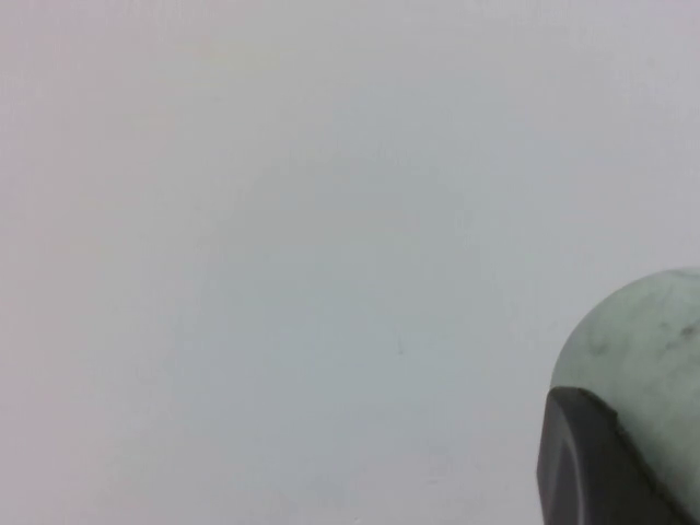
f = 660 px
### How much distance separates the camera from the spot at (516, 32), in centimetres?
35.4 centimetres

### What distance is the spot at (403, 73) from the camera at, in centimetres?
35.6 centimetres

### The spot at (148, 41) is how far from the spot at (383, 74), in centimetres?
12.6 centimetres

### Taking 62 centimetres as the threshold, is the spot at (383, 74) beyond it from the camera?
no

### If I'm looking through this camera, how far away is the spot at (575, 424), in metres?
0.099 metres

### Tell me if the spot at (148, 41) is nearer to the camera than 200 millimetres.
no

